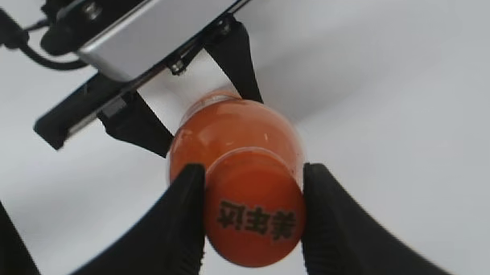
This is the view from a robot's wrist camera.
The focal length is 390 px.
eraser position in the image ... Not in this picture
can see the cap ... Yes
